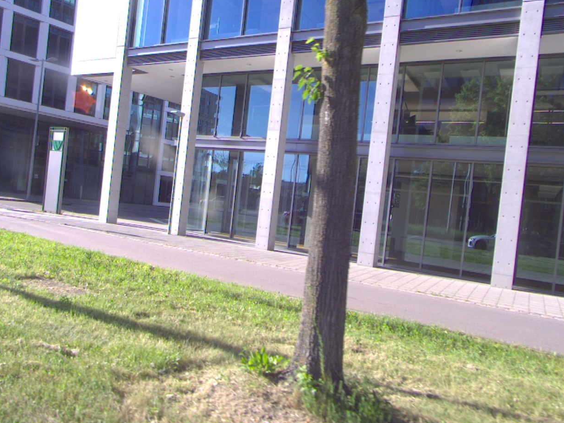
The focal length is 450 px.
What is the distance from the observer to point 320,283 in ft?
33.9

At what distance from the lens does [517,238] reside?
40.2 ft

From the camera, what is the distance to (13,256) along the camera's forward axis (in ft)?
25.8

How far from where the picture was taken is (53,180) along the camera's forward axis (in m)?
21.8

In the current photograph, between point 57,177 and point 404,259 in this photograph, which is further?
point 57,177

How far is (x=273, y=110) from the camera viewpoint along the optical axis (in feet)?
52.2

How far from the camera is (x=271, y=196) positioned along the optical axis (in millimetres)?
15798

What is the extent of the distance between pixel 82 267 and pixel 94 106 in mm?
35279

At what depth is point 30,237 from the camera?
12145 millimetres

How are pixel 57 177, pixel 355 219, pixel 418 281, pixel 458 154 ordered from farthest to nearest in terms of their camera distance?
pixel 57 177 → pixel 458 154 → pixel 418 281 → pixel 355 219

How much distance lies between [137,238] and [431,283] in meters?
9.27

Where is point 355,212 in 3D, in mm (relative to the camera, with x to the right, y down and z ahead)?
(500, 6, 3111)

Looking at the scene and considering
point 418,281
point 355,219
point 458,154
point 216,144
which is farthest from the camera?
point 216,144

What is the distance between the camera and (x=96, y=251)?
1104cm

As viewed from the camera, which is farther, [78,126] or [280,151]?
[78,126]

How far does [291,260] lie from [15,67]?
104 ft

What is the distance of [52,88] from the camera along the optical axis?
36544 mm

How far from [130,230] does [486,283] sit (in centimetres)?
1278

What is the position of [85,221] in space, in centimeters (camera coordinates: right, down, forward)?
(-850, 40, 1928)

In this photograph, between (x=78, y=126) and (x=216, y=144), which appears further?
(x=78, y=126)

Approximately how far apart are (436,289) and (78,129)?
4050cm

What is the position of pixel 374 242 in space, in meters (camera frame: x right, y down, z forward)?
(2.83, 0.92, 14.04)

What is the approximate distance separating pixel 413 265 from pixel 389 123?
5562 millimetres
